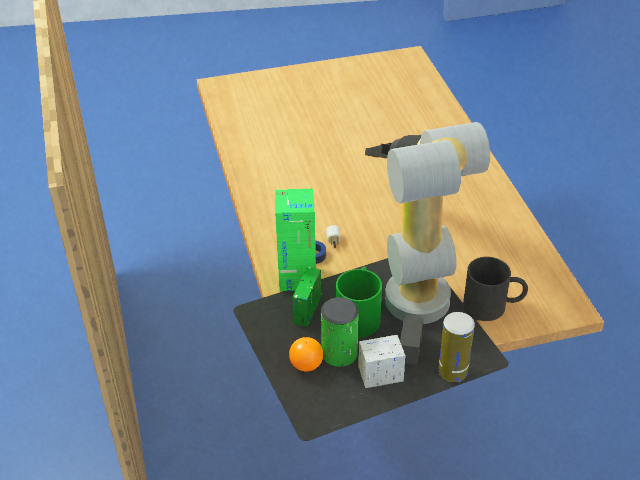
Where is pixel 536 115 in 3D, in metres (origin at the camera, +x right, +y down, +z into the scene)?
(0.778, -0.447, 3.445)

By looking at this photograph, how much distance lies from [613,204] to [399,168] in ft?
5.389

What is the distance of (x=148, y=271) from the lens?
2864 mm

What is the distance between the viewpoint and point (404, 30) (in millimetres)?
3904

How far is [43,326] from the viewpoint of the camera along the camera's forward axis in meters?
2.702

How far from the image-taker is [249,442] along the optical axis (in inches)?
94.43

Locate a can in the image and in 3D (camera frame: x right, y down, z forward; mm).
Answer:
(456,346), at (236, 184, 1654)

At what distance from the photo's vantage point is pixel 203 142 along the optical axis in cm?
334.6

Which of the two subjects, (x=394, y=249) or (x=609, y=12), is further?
(x=609, y=12)

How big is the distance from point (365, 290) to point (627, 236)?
55.88 inches

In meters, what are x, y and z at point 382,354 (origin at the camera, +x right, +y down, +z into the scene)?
(0.110, 0.201, 1.680)

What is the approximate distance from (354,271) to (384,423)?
0.762m

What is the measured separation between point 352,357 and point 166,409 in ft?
2.933

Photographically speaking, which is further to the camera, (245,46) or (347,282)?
(245,46)

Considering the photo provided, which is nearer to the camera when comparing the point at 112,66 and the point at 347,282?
the point at 347,282

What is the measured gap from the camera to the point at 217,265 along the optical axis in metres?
2.880

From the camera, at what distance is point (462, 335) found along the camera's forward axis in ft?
5.364

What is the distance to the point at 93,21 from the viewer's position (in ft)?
13.085
